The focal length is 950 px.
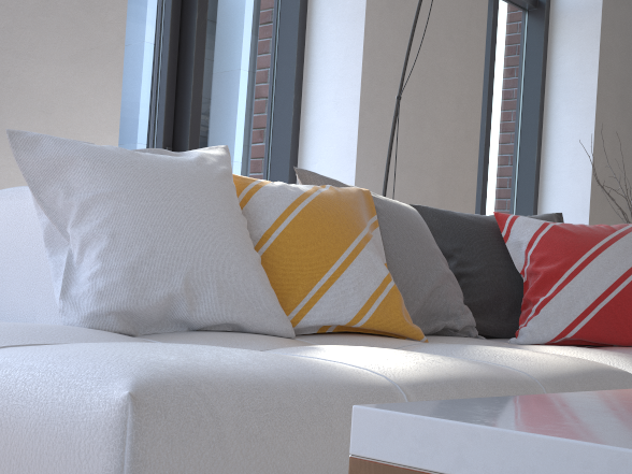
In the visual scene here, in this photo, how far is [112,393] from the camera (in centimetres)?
100

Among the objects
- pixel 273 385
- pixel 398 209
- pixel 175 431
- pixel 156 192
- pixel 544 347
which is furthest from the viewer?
pixel 398 209

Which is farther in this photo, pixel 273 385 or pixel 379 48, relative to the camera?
pixel 379 48

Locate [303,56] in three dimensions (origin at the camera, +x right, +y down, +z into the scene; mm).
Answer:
(-61, -833, 4470)

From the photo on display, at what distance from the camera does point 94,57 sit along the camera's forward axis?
315 cm

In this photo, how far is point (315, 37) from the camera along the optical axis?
444 centimetres

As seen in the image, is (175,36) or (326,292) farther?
(175,36)

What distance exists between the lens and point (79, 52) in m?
3.10

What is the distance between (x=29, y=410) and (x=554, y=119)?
550cm

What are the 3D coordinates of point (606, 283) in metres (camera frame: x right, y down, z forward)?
(0.80, 0.13, 2.69)

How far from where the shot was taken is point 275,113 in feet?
14.7

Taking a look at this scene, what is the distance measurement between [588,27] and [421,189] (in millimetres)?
2166

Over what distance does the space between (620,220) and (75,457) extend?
577cm

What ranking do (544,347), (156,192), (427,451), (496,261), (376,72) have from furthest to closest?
(376,72), (496,261), (544,347), (156,192), (427,451)

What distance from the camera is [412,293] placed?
2.47 m

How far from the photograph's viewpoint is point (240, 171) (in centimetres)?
433

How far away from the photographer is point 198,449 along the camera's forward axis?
1.03 metres

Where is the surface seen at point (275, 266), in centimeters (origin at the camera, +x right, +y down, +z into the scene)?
(-9, 6, 211)

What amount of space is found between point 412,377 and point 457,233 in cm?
159

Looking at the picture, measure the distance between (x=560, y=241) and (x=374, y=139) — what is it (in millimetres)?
1652

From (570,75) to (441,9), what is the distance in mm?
1729

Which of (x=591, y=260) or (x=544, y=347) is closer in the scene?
(x=544, y=347)

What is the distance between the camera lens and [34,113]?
9.75ft
